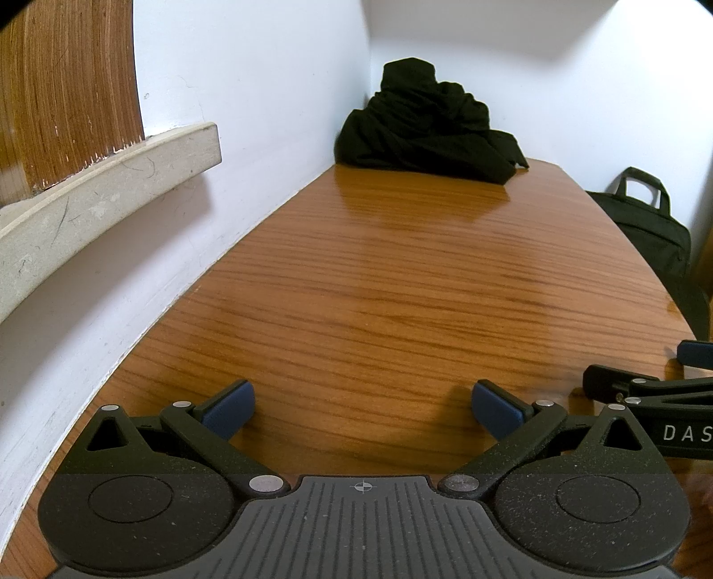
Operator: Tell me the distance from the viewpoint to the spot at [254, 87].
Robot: 25.0 cm
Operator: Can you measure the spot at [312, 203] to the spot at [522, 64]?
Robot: 53.8 cm
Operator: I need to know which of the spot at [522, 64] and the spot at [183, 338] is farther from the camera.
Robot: the spot at [522, 64]
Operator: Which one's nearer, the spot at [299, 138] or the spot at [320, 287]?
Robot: the spot at [320, 287]
